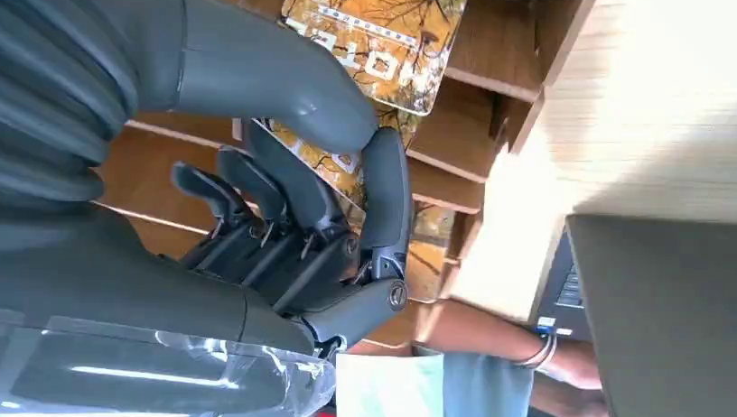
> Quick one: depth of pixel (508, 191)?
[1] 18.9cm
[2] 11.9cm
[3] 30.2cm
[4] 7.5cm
3
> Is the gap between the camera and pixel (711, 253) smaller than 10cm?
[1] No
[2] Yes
1
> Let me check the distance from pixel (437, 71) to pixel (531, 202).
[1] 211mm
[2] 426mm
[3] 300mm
1
